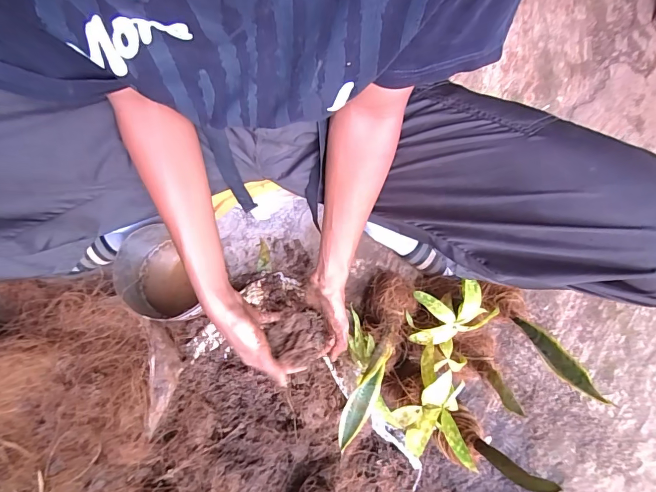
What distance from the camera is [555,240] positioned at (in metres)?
0.350

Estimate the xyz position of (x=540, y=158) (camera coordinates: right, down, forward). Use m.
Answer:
(0.194, -0.079, 0.357)

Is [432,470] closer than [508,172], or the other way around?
[508,172]

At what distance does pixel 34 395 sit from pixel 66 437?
3.17 inches

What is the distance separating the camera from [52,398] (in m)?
0.584

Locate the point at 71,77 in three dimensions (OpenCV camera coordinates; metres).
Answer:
(-0.211, -0.139, 0.322)

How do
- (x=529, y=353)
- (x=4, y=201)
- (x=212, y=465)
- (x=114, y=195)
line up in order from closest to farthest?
(x=4, y=201) → (x=114, y=195) → (x=212, y=465) → (x=529, y=353)

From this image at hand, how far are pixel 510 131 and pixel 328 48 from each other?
0.196 meters

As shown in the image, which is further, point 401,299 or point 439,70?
point 401,299

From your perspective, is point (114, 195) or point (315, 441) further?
point (315, 441)

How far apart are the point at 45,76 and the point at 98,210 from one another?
0.161 m

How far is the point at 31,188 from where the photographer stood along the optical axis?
38.9cm

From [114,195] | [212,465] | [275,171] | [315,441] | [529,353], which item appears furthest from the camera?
[529,353]

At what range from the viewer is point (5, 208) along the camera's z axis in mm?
373

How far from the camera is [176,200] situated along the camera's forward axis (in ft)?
1.448

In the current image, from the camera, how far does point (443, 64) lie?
1.114 feet

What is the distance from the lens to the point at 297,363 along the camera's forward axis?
1.787ft

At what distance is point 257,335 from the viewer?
47.4 cm

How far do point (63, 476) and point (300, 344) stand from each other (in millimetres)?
411

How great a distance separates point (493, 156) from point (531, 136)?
1.47 inches

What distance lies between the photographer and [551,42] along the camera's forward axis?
2.842ft

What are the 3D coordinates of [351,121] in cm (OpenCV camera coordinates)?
(2.5, -13.4, 42.2)

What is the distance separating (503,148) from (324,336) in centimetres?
38.1
